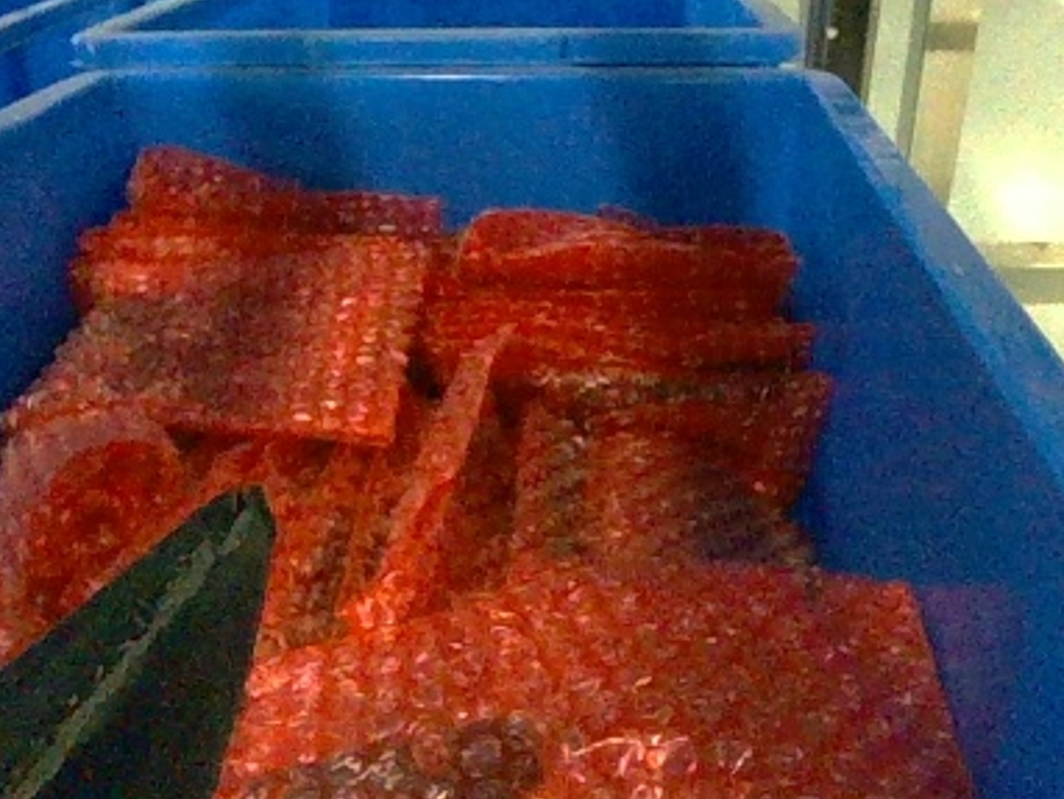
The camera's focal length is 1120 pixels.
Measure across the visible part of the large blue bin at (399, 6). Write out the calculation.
Physical size ~ 34.7 cm
Opposite edges: (151, 6), (772, 6)
Apparent size = 772 - 151 = 621 px
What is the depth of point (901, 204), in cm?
35.0
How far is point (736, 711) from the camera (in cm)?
23.8
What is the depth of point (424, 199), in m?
0.49
